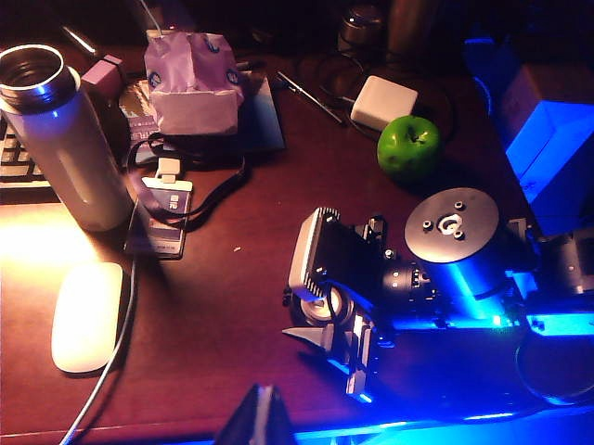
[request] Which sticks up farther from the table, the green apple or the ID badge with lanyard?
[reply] It's the green apple.
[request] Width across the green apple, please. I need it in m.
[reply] I'd put it at 0.08 m.
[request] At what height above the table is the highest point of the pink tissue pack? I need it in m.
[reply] Its top is 0.09 m up.
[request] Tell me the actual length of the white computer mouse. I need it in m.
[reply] Approximately 0.11 m.
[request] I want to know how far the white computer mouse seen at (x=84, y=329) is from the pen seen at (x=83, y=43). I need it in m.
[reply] I'd say 0.45 m.
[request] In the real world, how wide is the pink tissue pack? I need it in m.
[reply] Maybe 0.11 m.
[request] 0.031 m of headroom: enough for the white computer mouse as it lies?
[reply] yes
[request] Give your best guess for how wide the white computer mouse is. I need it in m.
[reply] About 0.06 m, judging by the image.
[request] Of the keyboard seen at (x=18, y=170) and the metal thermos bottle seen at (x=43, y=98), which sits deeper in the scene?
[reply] The keyboard is further away.
